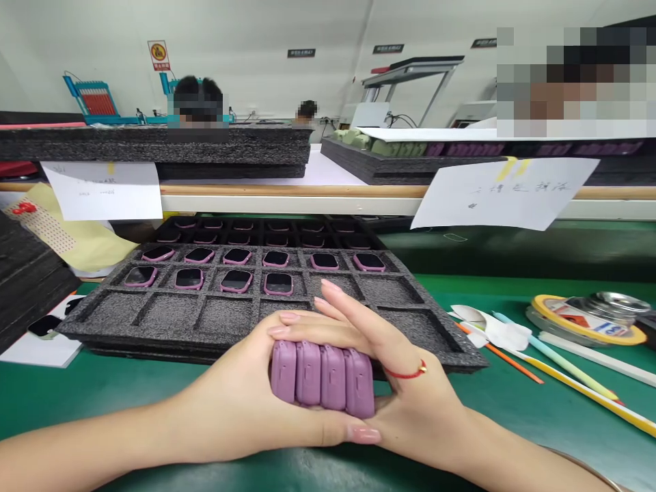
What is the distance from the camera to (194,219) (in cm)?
42.4

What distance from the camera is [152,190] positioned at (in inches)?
8.70

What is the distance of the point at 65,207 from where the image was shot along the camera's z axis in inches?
7.35

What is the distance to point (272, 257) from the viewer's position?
349 mm

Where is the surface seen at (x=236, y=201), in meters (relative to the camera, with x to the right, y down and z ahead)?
(-0.113, -0.078, 0.263)

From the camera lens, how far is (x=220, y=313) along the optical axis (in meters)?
0.236

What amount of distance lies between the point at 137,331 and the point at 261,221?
35.4 cm

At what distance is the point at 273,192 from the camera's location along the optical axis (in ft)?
0.896

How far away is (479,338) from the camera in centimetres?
40.6

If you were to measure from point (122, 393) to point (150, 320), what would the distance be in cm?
11.0

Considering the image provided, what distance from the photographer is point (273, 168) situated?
0.289 meters

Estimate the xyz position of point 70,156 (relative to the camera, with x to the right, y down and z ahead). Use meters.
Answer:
(-0.275, -0.138, 0.161)

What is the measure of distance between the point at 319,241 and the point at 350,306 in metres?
0.293

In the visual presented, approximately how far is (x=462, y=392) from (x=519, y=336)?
158 mm

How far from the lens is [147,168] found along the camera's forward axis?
0.216 m

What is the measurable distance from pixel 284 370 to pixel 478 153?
0.367 metres

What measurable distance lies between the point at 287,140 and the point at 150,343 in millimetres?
315

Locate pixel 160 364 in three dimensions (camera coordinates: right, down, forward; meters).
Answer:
(-0.209, 0.208, 0.225)
